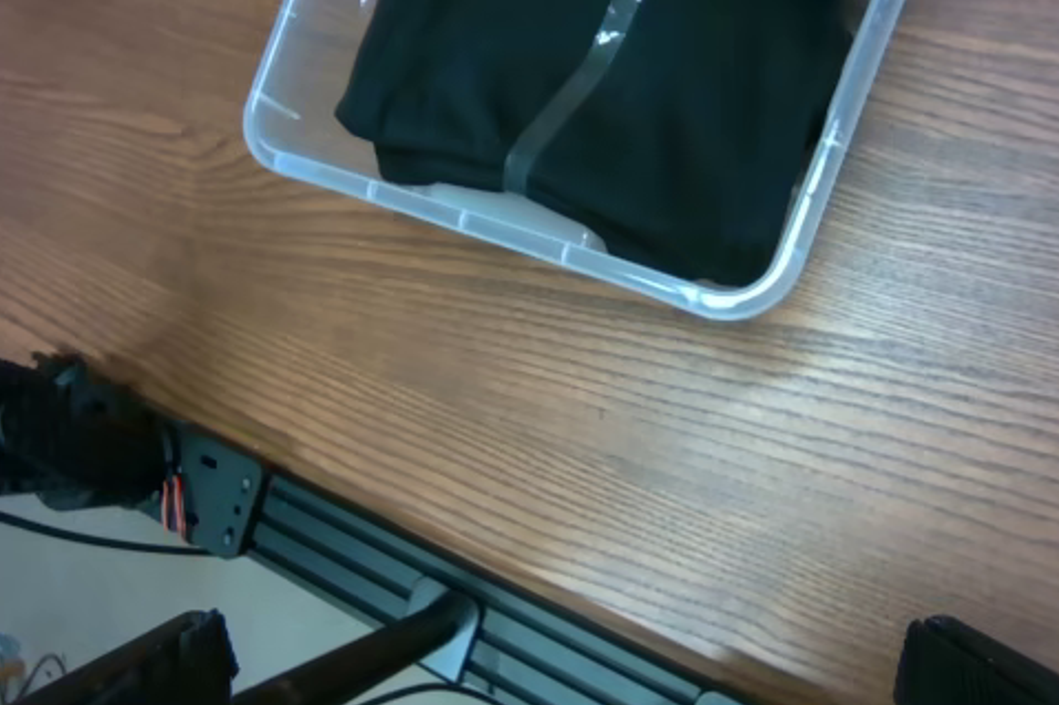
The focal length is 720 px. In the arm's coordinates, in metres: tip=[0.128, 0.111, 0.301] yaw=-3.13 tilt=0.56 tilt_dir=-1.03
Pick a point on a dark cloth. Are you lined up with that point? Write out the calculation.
Dark cloth: at (670, 162)
Spot straight below the gripper: (740, 480)
Offset right in the image ≈ -0.022 m
Offset up in the image ≈ 0.146 m
Image right, in the arm's axes = (cos(yaw), sin(yaw)) = (cos(-3.13), sin(-3.13)) = (-1.000, -0.012)
Image up, in the arm's axes = (-sin(yaw), cos(yaw)) = (0.012, -1.000)
Move = offset right · image right + offset up · image up = -0.022 · (-1.000, -0.012) + 0.146 · (0.012, -1.000) = (0.024, -0.146) m
New position = tip + move = (0.128, 0.111) + (0.024, -0.146) = (0.152, -0.035) m
Length of the move = √(0.024² + (-0.146)²) = 0.148 m
Lined up (within 0.02 m)? 0.148 ≥ 0.02, so no
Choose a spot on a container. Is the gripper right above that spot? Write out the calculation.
Container: at (301, 142)
Spot straight below the gripper: (740, 480)
Offset right in the image ≈ -0.211 m
Offset up in the image ≈ 0.174 m
Image right, in the arm's axes = (cos(yaw), sin(yaw)) = (cos(-3.13), sin(-3.13)) = (-1.000, -0.012)
Image up, in the arm's axes = (-sin(yaw), cos(yaw)) = (0.012, -1.000)
Move = offset right · image right + offset up · image up = -0.211 · (-1.000, -0.012) + 0.174 · (0.012, -1.000) = (0.213, -0.171) m
New position = tip + move = (0.128, 0.111) + (0.213, -0.171) = (0.341, -0.060) m
Length of the move = √(0.213² + (-0.171)²) = 0.273 m
Lined up (within 0.02 m)? 0.273 ≥ 0.02, so no
